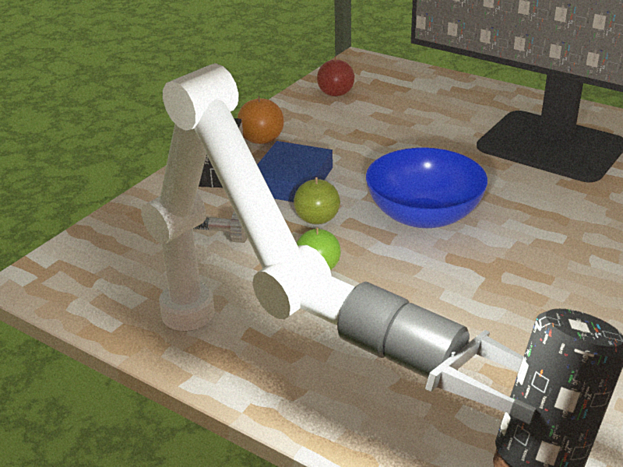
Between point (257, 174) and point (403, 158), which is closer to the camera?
point (257, 174)

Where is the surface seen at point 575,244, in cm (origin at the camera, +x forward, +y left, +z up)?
(121.8, -38.2, -1.6)

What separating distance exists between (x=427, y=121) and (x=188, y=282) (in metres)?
0.666

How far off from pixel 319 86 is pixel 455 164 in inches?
16.14

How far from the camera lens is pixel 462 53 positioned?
1.465 m

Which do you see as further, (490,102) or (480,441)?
(490,102)

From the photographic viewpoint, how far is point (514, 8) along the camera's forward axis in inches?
53.85

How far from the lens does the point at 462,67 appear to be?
11.344 ft

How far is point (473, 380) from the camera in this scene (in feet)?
2.291

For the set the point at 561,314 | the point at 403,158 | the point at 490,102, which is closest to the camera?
the point at 561,314

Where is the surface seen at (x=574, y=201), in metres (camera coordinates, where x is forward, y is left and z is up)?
(1.311, -0.409, 0.049)

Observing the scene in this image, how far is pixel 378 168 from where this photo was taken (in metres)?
1.309

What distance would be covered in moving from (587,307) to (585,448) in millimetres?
447

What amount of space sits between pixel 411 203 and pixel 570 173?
0.273 m

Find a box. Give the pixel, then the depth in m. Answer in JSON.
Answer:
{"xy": [293, 167], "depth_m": 1.348}

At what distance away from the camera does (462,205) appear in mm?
1196

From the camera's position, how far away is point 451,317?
1.092 m

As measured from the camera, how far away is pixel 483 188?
1249mm
